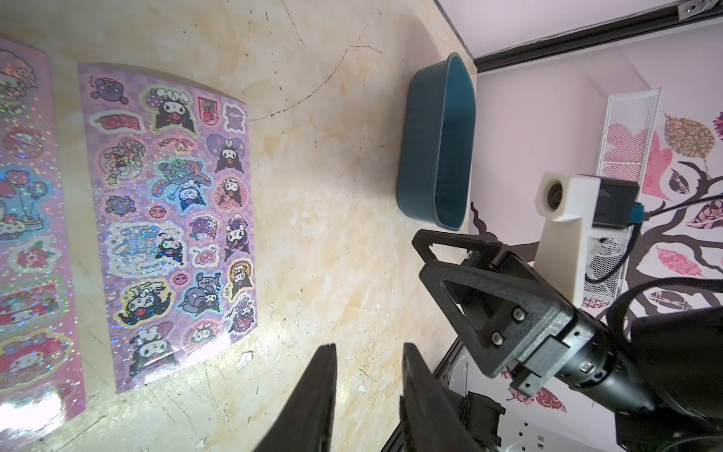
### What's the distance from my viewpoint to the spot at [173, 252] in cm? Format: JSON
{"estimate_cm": 15.8}

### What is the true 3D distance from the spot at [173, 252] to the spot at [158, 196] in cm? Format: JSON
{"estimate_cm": 3.3}

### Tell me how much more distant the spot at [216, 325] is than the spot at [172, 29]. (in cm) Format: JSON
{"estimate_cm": 3.3}

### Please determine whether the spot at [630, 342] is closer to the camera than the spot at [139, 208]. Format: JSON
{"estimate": false}

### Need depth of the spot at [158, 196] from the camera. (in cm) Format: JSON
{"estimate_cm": 15.1}

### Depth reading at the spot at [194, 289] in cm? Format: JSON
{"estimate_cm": 17.0}

